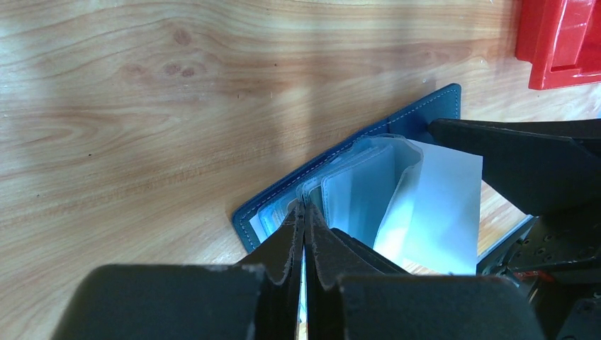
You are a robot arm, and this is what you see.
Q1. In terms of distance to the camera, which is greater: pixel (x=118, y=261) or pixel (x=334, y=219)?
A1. Pixel (x=334, y=219) is further.

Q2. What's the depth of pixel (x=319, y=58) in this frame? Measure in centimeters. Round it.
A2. 14 cm, roughly.

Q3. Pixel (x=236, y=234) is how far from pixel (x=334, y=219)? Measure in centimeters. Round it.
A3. 5 cm

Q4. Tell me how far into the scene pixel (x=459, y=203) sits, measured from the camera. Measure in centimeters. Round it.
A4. It's roughly 14 cm from the lens.

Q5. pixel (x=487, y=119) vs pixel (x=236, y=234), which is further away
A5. I think pixel (x=487, y=119).

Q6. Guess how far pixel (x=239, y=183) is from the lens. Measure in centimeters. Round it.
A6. Depth: 14 cm.

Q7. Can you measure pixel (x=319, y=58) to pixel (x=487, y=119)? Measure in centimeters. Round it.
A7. Looks like 20 cm.

